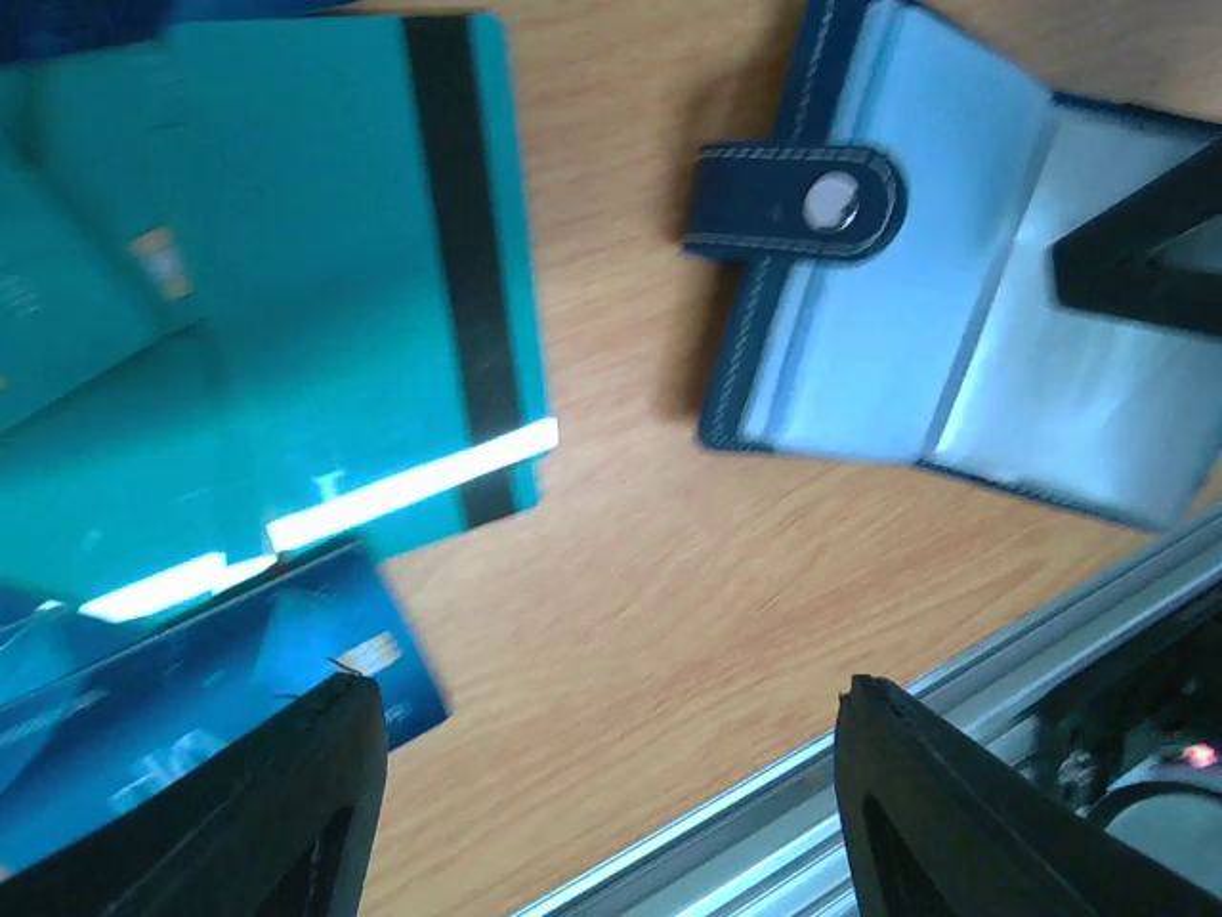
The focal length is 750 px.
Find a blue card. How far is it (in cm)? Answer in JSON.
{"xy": [210, 707], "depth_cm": 14.9}
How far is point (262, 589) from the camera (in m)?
0.146
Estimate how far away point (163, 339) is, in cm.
12.4
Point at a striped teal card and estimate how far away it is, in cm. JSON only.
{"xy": [287, 287], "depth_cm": 13.0}
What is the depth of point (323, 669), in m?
0.157
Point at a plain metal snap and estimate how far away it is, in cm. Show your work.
Location: (833, 199)
Edge pixels: (830, 172), (830, 230)
Size in the image = 230 - 172 = 58 px
Physical size ~ 1.0 cm
Depth = focal length * physical size / size in the image = 750 * 1.0 / 58 = 12.9 cm
